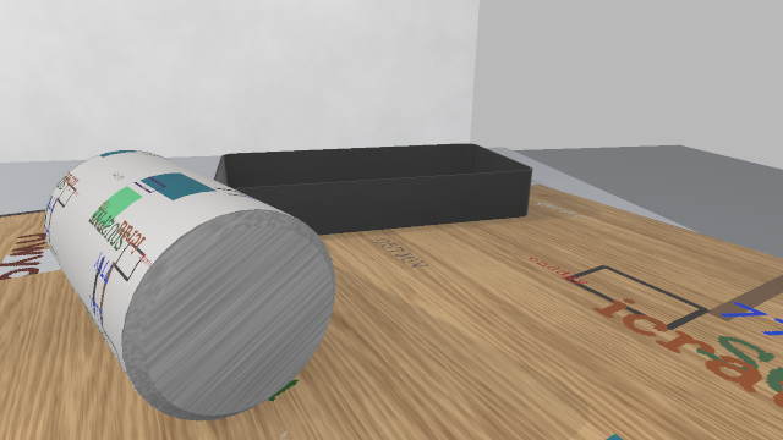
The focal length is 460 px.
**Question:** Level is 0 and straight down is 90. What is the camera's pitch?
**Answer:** 20 degrees

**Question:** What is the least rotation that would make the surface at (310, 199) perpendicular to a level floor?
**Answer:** 0 degrees

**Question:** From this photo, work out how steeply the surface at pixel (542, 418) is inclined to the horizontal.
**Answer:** 0 degrees

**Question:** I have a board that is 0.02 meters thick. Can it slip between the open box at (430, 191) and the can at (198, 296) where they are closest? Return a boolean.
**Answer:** true

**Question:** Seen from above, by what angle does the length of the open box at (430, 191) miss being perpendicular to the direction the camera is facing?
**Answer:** 16 degrees

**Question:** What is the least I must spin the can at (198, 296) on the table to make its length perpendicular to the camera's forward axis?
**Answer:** 47 degrees

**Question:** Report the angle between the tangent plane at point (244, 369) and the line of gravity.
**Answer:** 0 degrees

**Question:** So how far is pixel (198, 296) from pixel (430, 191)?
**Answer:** 0.20 meters

